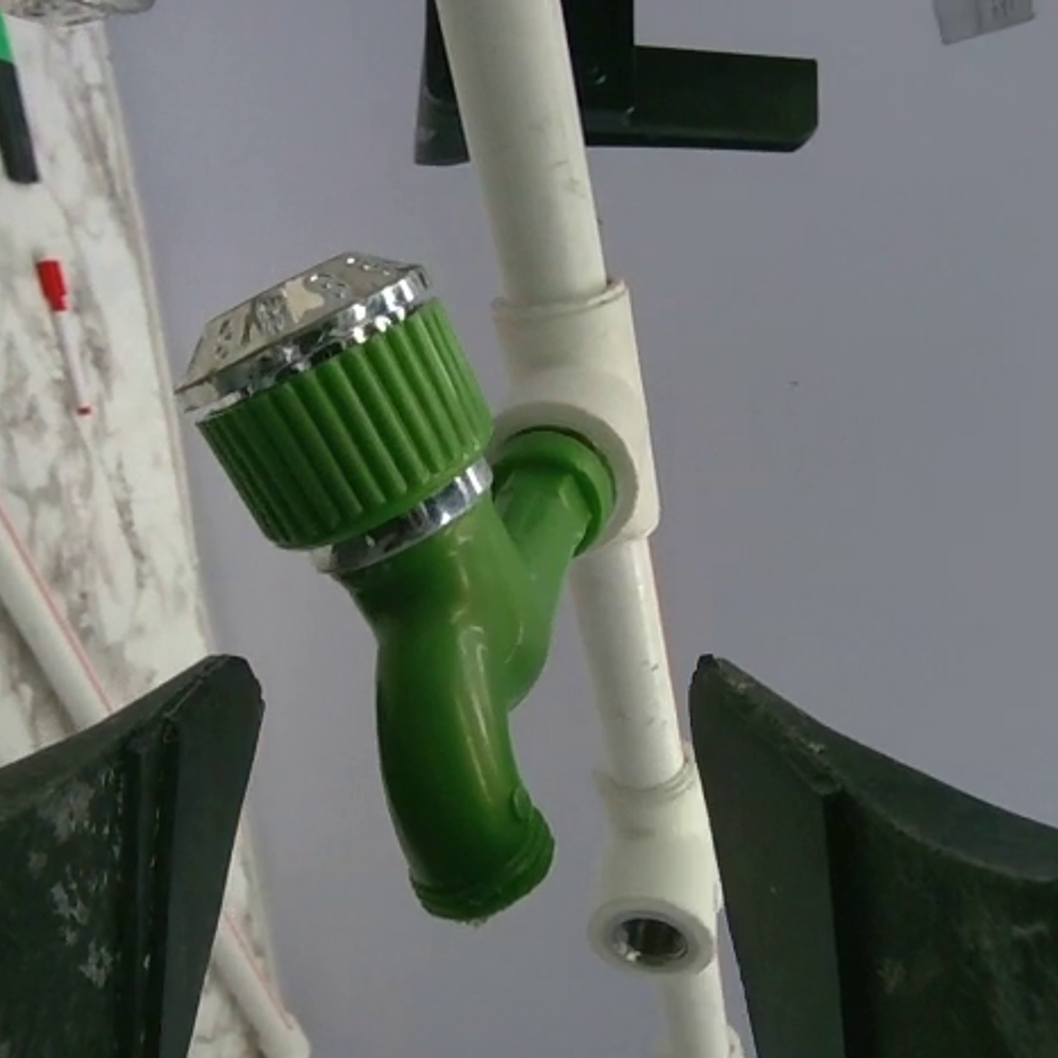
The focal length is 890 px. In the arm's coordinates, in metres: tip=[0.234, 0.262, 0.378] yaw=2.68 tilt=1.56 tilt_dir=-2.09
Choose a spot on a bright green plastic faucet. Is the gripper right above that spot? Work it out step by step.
Bright green plastic faucet: at (427, 591)
Going straight down, the gripper lands at: (467, 668)
Offset right in the image ≈ -0.030 m
Offset up in the image ≈ -0.005 m, ignoring height (the point only appears above the landing spot because of the viewpoint)
Image right, in the arm's axes = (cos(yaw), sin(yaw)) = (cos(2.68), sin(2.68)) = (-0.895, 0.445)
Image up, in the arm's axes = (-sin(yaw), cos(yaw)) = (-0.445, -0.895)
Move = offset right × image right + offset up × image up = -0.030 × (-0.895, 0.445) + (-0.005) × (-0.445, -0.895) = (0.029, -0.009) m
New position = tip + move = (0.234, 0.262) + (0.029, -0.009) = (0.263, 0.253) m
Distance to move = √(0.029² + (-0.009)²) = 0.030 m
Lined up (within 0.02 m)? 0.030 ≥ 0.02, so no
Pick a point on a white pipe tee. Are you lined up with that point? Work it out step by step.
White pipe tee: at (568, 389)
Going straight down, the gripper lands at: (467, 668)
Offset right in the image ≈ -0.001 m
Offset up in the image ≈ 0.061 m
Image right, in the arm's axes = (cos(yaw), sin(yaw)) = (cos(2.68), sin(2.68)) = (-0.895, 0.445)
Image up, in the arm's axes = (-sin(yaw), cos(yaw)) = (-0.445, -0.895)
Move = offset right × image right + offset up × image up = -0.001 × (-0.895, 0.445) + 0.061 × (-0.445, -0.895) = (-0.026, -0.055) m
New position = tip + move = (0.234, 0.262) + (-0.026, -0.055) = (0.208, 0.207) m
Distance to move = √((-0.026)² + (-0.055)²) = 0.061 m
Lined up (within 0.02 m)? 0.061 ≥ 0.02, so no
